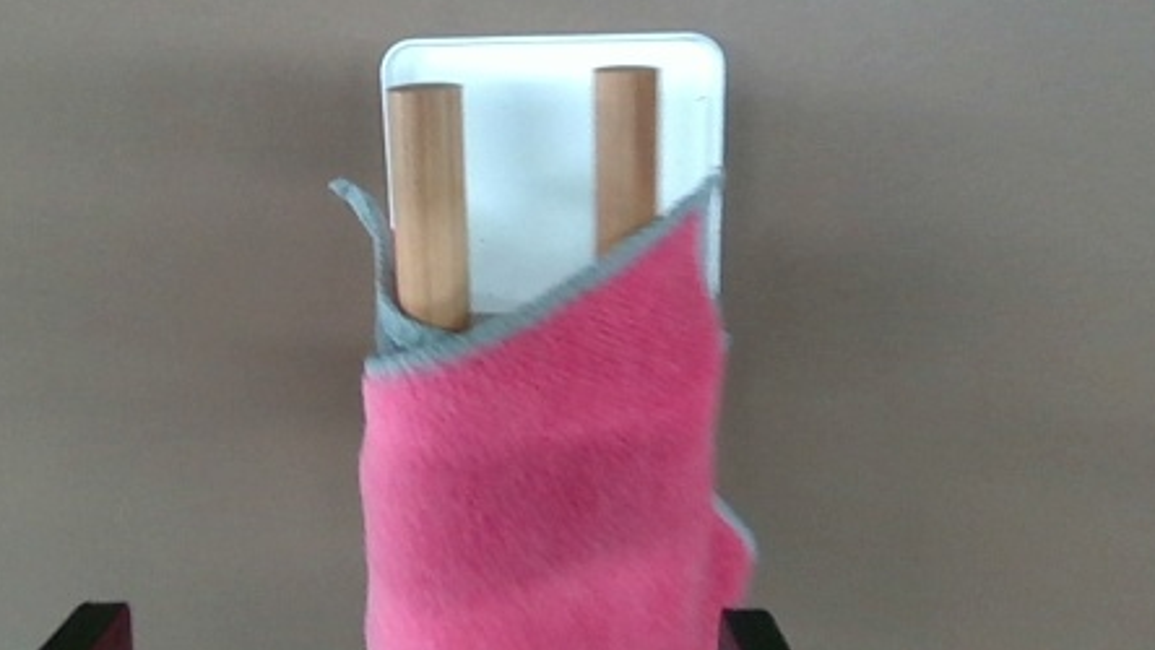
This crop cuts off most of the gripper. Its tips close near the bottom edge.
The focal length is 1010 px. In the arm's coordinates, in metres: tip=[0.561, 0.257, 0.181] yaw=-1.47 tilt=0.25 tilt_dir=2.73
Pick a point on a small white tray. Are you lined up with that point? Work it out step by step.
Small white tray: pixel (550, 107)
Spot straight below the gripper: (472, 472)
Gap right in the image ≈ 0.007 m
Gap up in the image ≈ 0.055 m
Image right, in the arm's axes = (cos(yaw), sin(yaw)) = (cos(-1.47), sin(-1.47)) = (0.101, -0.995)
Image up, in the arm's axes = (-sin(yaw), cos(yaw)) = (0.995, 0.101)
Move = gap right × image right + gap up × image up = 0.007 × (0.101, -0.995) + 0.055 × (0.995, 0.101) = (0.055, -0.001) m
New position = tip + move = (0.561, 0.257) + (0.055, -0.001) = (0.616, 0.256) m
Length of the move = √(0.055² + (-0.001)²) = 0.055 m
Lined up (within 0.02 m)? 0.055 ≥ 0.02, so no
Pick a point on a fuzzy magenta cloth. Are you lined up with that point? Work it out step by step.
Fuzzy magenta cloth: pixel (537, 562)
Spot straight below the gripper: (472, 472)
Gap right in the image ≈ 0.013 m
Gap up in the image ≈ -0.025 m
Image right, in the arm's axes = (cos(yaw), sin(yaw)) = (cos(-1.47), sin(-1.47)) = (0.101, -0.995)
Image up, in the arm's axes = (-sin(yaw), cos(yaw)) = (0.995, 0.101)
Move = gap right × image right + gap up × image up = 0.013 × (0.101, -0.995) + (-0.025) × (0.995, 0.101) = (-0.024, -0.015) m
New position = tip + move = (0.561, 0.257) + (-0.024, -0.015) = (0.537, 0.242) m
Length of the move = √((-0.024)² + (-0.015)²) = 0.028 m
Lined up (within 0.02 m)? 0.028 ≥ 0.02, so no
